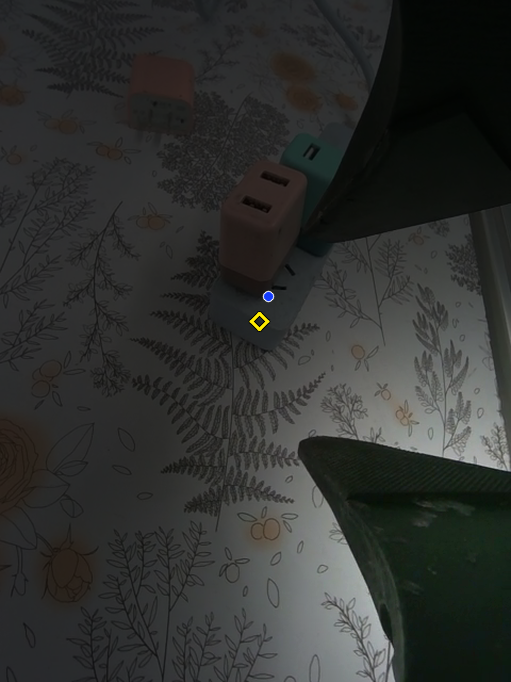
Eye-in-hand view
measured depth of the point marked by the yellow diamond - 19.8 centimeters
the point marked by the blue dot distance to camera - 20.5 centimeters
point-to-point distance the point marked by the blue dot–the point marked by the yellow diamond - 1.5 centimeters
